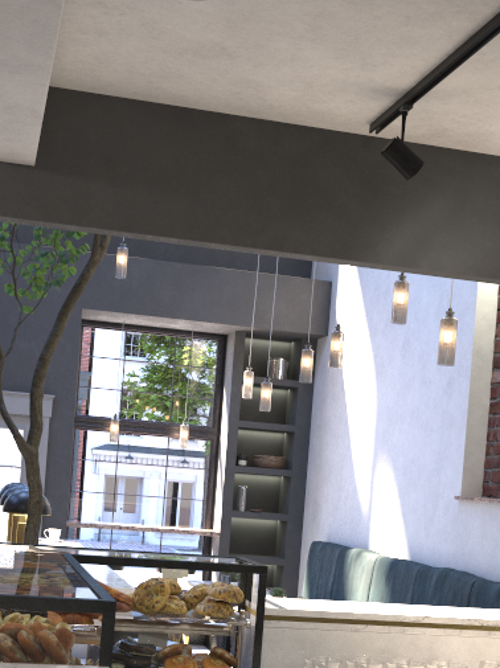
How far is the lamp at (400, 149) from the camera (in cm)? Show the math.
Edges: (400, 111), (419, 170)
Physical size ≈ 22.0 cm
Size in pixels = √((419 - 400)² + (170 - 111)²) = 62 px
Focal length ≈ 1170 px
Depth = focal length · physical size / size in pixels = 1170 · 22.0 / 62 = 415.2 cm
